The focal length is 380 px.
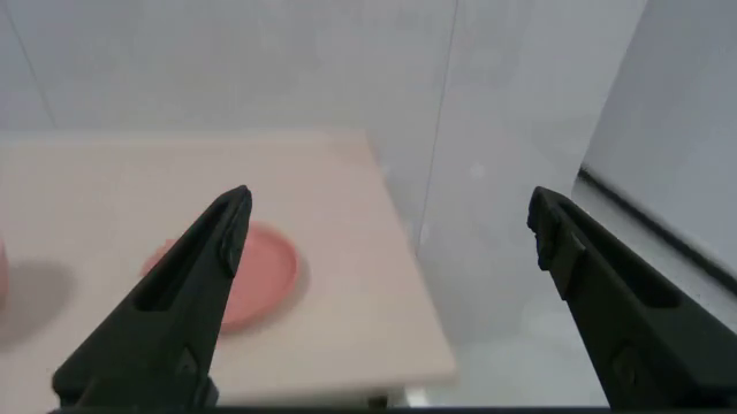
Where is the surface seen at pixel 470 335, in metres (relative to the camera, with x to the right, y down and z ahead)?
(0.346, 0.414, 1.242)

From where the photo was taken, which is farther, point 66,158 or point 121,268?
point 66,158

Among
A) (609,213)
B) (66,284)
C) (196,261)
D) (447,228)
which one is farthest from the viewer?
(609,213)

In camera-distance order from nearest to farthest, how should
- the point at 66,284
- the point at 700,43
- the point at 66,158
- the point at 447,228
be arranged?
the point at 66,284 < the point at 66,158 < the point at 447,228 < the point at 700,43

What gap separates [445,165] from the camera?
911 mm

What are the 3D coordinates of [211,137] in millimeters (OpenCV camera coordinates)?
(-288, -136, 701)

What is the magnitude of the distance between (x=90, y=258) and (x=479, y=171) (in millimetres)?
801

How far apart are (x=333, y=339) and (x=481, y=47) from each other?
666 mm

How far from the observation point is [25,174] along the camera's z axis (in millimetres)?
575

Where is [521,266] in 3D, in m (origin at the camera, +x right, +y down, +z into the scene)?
(0.483, 0.175, 1.168)

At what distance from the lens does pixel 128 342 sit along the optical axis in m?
0.069

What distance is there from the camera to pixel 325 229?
0.501 metres

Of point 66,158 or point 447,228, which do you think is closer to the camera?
point 66,158

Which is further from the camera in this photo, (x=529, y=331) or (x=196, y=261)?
(x=529, y=331)

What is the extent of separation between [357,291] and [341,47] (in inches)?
19.93

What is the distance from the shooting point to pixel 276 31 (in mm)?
686

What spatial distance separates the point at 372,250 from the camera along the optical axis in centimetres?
47.1

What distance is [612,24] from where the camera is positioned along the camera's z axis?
781 mm

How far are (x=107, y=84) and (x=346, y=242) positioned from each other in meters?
0.573

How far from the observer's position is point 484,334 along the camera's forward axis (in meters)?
1.247

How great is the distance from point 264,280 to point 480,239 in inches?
30.97

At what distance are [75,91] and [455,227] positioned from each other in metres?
0.894

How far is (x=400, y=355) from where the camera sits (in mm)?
355
